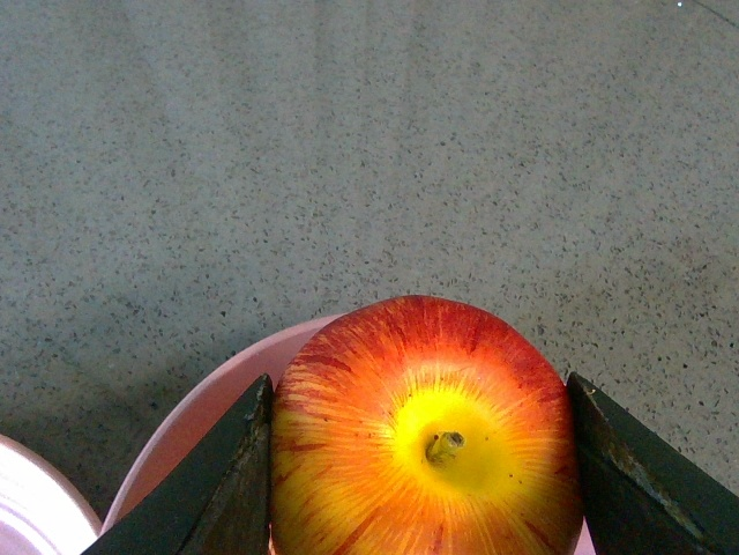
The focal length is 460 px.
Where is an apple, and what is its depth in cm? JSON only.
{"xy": [424, 438], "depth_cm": 8.3}
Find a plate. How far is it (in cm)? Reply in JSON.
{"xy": [206, 404], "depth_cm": 11.9}
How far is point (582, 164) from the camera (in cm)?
26.7
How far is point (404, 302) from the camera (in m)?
0.098
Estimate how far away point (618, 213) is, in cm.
24.7
